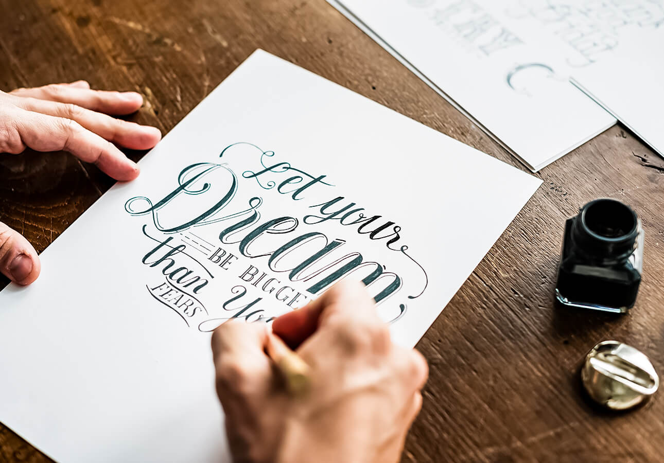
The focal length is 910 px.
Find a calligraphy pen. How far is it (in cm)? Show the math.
Location: (290, 366)
Endpoints: (269, 334), (306, 391)
Size in the image = sqrt((306 - 269)^2 + (391 - 334)^2) = 68 px
Real size ≈ 3.3 cm
Distance = focal length * real size / size in the image = 910 * 3.3 / 68 = 44.2 cm
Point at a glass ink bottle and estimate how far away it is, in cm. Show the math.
Location: (601, 257)
Endpoints: (593, 309), (611, 200)
Size in the image = sqrt((611 - 593)^2 + (309 - 200)^2) = 110 px
Real size ≈ 6.2 cm
Distance = focal length * real size / size in the image = 910 * 6.2 / 110 = 51.3 cm
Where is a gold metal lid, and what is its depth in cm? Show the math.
Location: (618, 375)
Endpoints: (583, 362), (657, 389)
Size in the image = sqrt((657 - 583)^2 + (389 - 362)^2) = 79 px
Real size ≈ 4.4 cm
Distance = focal length * real size / size in the image = 910 * 4.4 / 79 = 50.7 cm
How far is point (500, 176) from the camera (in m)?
0.60
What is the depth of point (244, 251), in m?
0.58
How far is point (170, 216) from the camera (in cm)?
60.5
